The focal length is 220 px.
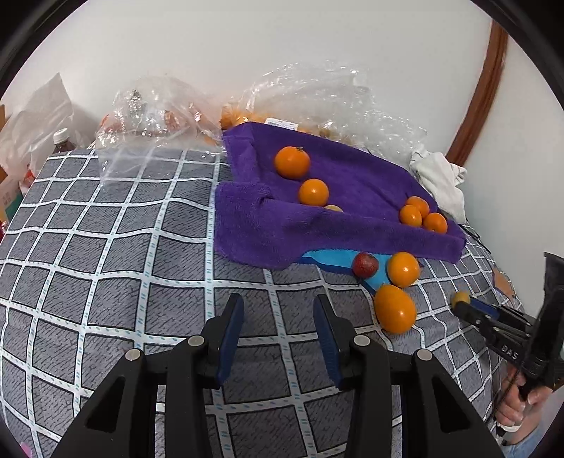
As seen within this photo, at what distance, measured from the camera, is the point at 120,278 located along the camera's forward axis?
4.50 inches

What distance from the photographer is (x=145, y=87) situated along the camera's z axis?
21.0cm

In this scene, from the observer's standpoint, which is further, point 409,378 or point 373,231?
point 373,231

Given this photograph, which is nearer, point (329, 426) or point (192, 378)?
point (192, 378)

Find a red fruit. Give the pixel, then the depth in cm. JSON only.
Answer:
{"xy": [365, 264], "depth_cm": 17.3}

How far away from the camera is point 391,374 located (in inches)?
2.49

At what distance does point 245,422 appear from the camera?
0.273ft

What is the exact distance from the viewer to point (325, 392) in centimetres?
10.4

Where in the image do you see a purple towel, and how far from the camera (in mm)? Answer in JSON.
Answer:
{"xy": [352, 183], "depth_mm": 307}

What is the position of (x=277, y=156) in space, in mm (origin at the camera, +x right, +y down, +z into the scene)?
(-2, -104, 242)

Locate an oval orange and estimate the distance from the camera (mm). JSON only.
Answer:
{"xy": [394, 313], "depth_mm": 137}

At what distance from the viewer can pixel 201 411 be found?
0.156 ft

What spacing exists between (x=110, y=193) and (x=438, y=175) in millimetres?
580

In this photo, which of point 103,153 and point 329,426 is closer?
point 329,426

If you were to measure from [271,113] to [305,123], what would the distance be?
7.1 cm

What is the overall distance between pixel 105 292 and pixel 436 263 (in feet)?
1.161

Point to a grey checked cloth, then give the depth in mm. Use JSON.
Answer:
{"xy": [105, 254], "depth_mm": 122}

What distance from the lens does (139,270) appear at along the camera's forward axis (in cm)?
12.3

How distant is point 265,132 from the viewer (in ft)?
0.942

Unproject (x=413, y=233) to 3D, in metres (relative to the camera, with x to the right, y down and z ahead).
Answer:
(0.145, -0.013, 0.202)

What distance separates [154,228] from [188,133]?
159mm
